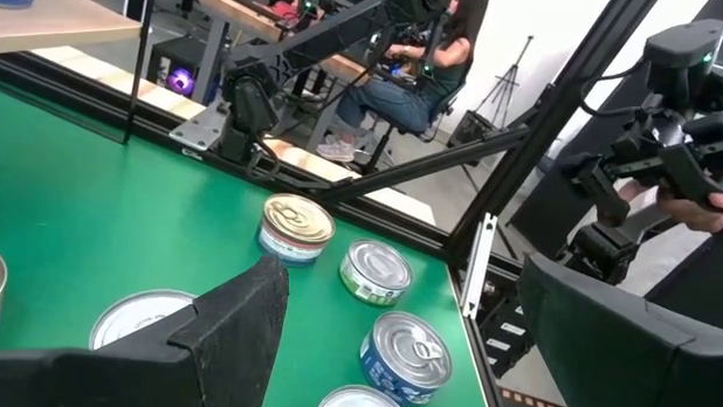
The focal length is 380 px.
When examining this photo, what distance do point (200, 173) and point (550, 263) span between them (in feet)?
1.575

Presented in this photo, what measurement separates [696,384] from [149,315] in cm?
29.9

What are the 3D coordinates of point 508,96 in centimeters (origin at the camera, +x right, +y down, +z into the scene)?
(175.9, -127.9, 450.3)

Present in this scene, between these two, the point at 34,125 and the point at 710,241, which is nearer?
the point at 34,125

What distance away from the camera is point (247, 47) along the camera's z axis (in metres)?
0.494

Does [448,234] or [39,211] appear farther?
[448,234]

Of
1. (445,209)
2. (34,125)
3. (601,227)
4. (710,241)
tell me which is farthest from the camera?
(445,209)

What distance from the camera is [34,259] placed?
0.990 feet

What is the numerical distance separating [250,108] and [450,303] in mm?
366

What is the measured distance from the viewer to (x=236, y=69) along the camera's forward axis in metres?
0.465

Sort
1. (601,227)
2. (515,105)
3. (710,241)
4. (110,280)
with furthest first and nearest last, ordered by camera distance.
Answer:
(515,105) > (710,241) > (601,227) > (110,280)

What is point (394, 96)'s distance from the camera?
2.019 m

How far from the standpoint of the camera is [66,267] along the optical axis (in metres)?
0.308

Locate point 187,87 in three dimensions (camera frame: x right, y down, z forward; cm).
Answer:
(-85.4, -57.2, 187.6)

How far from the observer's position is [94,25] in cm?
35.3

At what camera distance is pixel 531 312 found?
9.5cm

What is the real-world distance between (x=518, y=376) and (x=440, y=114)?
1482mm

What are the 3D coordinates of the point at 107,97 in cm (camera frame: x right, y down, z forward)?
(-34.5, -14.3, 51.6)

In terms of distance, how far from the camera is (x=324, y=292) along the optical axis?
41.6 centimetres

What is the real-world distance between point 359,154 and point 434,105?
755 mm

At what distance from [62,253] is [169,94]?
390mm

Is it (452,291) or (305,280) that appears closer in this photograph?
(305,280)

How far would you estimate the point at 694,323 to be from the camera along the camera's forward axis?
0.208 feet
